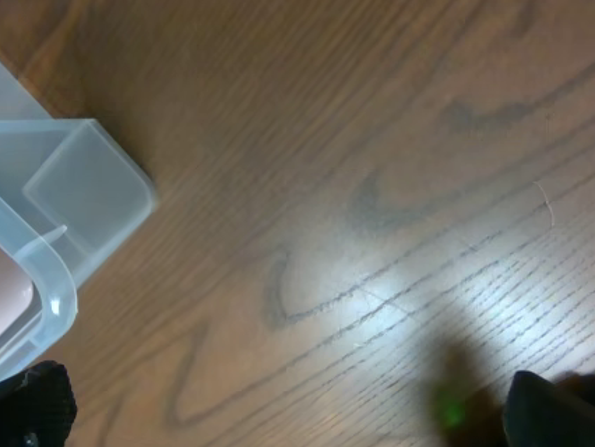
the container at (49,190) from gripper fingertips ... 27cm.
